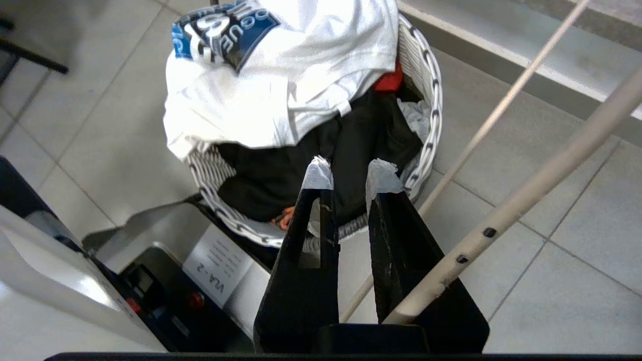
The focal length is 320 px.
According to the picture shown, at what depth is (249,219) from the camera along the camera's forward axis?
0.465 meters

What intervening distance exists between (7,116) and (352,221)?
1.374 m

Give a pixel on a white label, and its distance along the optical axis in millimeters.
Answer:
(218,271), 523 millimeters

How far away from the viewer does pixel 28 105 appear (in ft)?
3.582

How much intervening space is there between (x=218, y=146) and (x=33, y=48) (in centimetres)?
113.3

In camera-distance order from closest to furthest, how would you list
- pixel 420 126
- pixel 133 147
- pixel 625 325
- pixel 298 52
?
pixel 298 52 < pixel 420 126 < pixel 625 325 < pixel 133 147

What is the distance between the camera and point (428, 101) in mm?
464

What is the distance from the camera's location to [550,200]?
2.059 feet

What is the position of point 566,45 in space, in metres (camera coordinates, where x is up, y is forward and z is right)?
(0.223, 0.517, 0.385)

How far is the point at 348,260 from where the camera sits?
717 millimetres

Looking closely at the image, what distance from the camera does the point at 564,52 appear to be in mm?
532

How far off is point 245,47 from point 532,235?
2.009ft

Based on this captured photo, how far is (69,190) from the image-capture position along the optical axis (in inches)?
38.55

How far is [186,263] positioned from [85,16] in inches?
41.71

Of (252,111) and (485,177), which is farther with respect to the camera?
(485,177)

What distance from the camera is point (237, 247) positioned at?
1.711 feet

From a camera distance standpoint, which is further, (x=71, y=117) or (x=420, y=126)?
(x=71, y=117)

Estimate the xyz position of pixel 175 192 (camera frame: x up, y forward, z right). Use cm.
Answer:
(-2.3, 87.8, -40.6)
